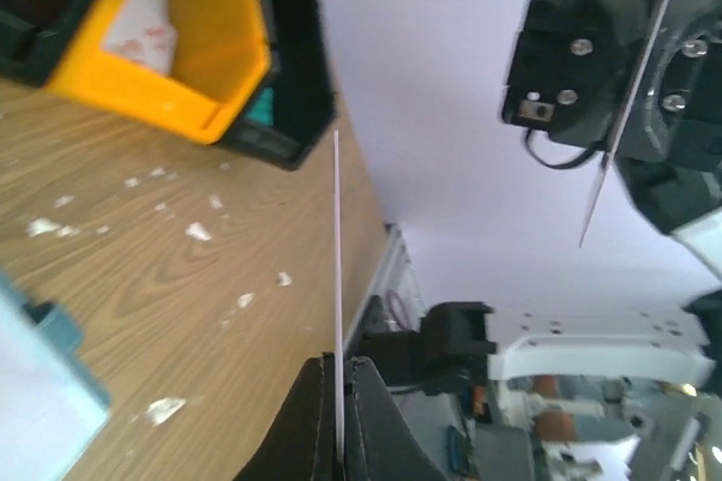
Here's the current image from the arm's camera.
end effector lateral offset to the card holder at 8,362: left 5.2 inches
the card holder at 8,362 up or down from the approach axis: down
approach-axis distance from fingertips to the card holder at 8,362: 2.8 inches
